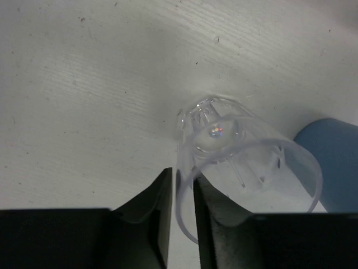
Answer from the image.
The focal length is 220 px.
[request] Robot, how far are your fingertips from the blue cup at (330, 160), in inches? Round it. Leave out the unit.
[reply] 4
